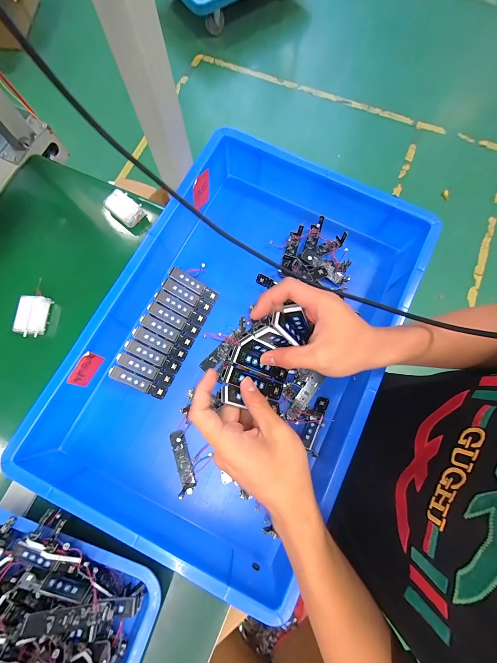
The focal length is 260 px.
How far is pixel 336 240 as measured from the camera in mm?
431

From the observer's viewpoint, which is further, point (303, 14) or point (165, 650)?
point (303, 14)

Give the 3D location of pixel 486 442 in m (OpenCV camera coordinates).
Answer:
(0.205, 0.097, 0.212)

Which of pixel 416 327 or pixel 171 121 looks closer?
pixel 416 327

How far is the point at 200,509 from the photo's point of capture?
0.351 metres

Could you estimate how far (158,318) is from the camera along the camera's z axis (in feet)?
1.231

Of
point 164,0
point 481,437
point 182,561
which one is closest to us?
point 481,437

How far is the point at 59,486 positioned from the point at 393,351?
0.393 meters

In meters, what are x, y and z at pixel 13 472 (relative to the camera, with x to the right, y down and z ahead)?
(-0.266, 0.161, 0.285)

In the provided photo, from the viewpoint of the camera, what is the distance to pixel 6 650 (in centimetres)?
23.1

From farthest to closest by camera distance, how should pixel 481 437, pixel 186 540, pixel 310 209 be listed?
pixel 310 209 → pixel 186 540 → pixel 481 437

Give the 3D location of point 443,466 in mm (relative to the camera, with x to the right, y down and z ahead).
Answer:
(185, 129, 233)

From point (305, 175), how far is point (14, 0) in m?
2.431

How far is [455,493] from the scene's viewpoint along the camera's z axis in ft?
0.674

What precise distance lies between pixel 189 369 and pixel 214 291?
0.127 m

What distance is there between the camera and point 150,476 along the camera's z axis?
35.2cm

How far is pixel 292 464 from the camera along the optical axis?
7.90 inches

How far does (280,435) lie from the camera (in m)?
0.210

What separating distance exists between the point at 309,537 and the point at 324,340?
0.542ft

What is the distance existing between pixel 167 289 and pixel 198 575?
0.350m

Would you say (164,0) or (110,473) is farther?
(164,0)

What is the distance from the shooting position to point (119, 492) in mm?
329

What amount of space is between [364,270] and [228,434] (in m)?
0.352
